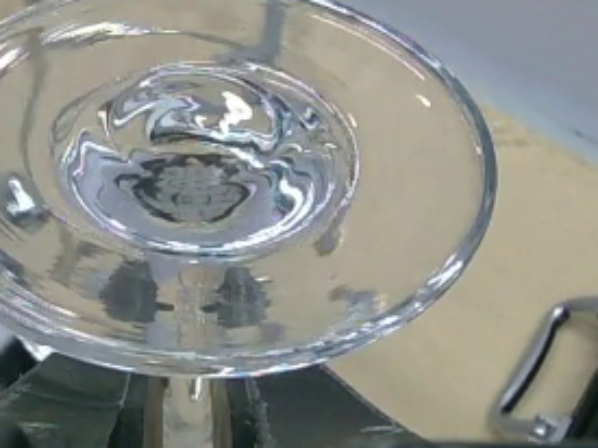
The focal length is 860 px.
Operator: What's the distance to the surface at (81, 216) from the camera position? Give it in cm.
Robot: 10.0 centimetres
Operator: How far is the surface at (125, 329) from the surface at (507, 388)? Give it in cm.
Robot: 44.0 centimetres
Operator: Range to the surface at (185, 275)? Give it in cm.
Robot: 9.5 centimetres
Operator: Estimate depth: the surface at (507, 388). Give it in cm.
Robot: 50.0 centimetres
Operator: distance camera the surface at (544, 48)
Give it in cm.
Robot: 62.6 centimetres
